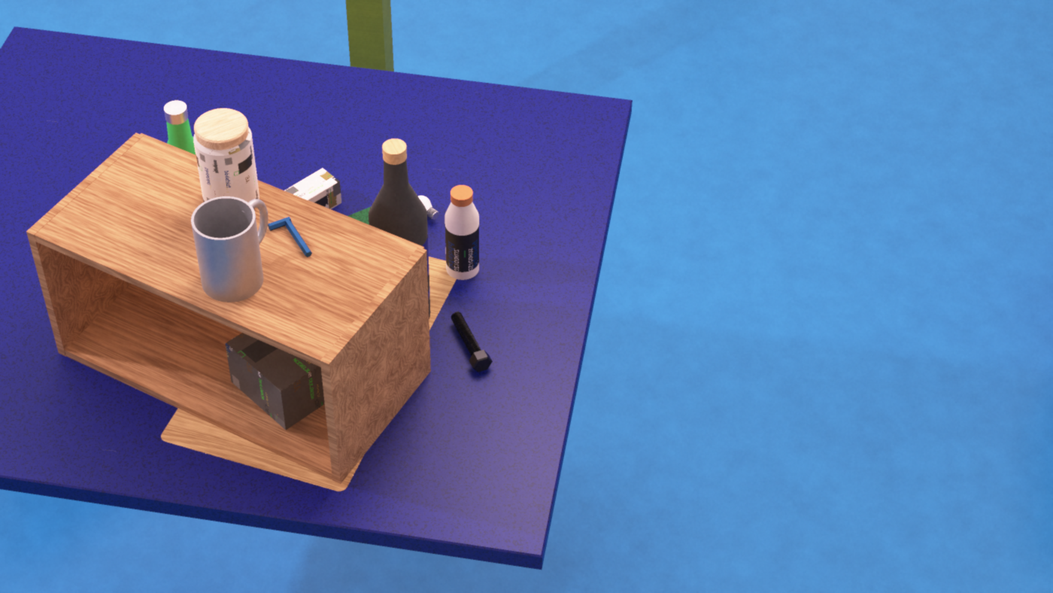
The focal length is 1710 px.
Q1. Give the 3D distance separating pixel 173,345 and the bolt at 477,354. Tell me briefly.
A1. Roughly 0.41 m.

Q2. Taking depth into account, what's the distance between pixel 228,334 and the box at 274,379? Tell me briefly.
A2. 0.19 m

Q3. How much distance separates the camera from the jar at 226,156? Answer in a sentence.
A3. I'd say 2.06 m.

